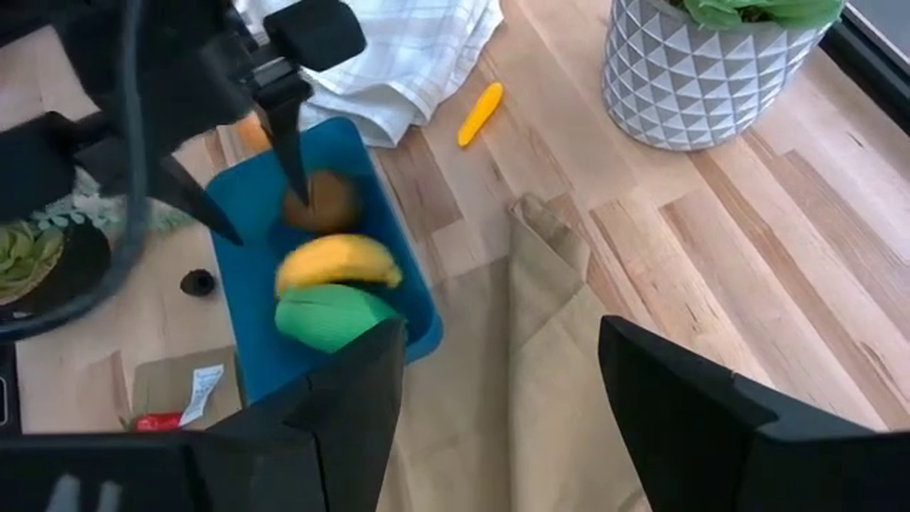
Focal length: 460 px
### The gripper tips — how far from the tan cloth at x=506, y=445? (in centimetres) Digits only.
23.3

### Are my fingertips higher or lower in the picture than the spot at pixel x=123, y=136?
lower

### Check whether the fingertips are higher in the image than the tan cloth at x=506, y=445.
yes

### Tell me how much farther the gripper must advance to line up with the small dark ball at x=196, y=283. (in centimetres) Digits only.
24.6

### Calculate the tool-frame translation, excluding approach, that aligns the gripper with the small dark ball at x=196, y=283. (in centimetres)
22.9 left, 9.6 down

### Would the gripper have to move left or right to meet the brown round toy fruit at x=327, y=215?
left

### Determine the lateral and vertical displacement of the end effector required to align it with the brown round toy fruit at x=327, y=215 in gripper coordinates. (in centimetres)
11.3 left, 3.7 down

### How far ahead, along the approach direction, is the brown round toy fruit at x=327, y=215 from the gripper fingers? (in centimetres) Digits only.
23.9

